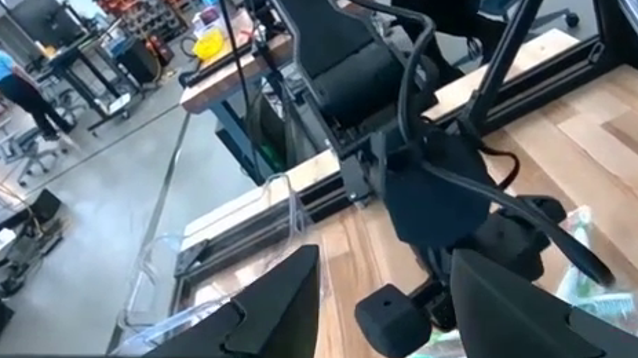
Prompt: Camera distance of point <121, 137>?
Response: 16.4 feet.

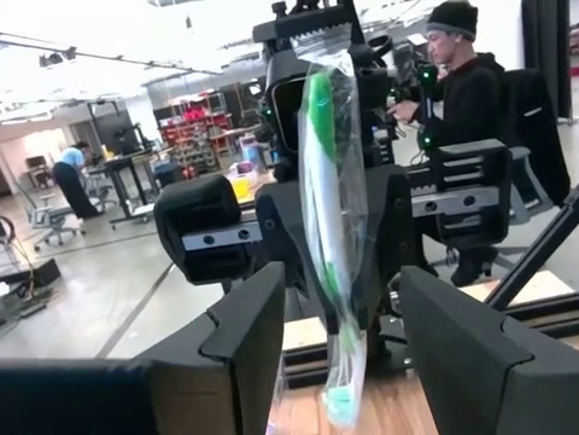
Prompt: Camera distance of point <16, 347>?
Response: 9.6 feet.

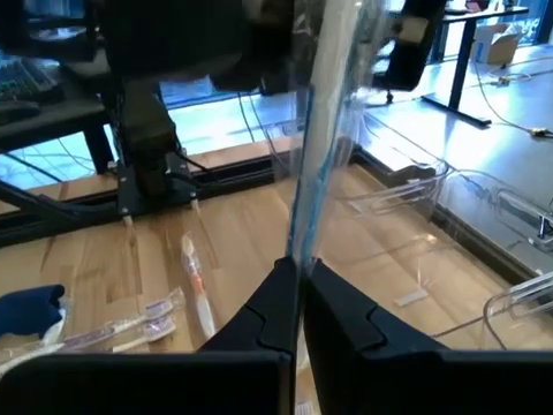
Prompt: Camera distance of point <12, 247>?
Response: 1.8 feet.

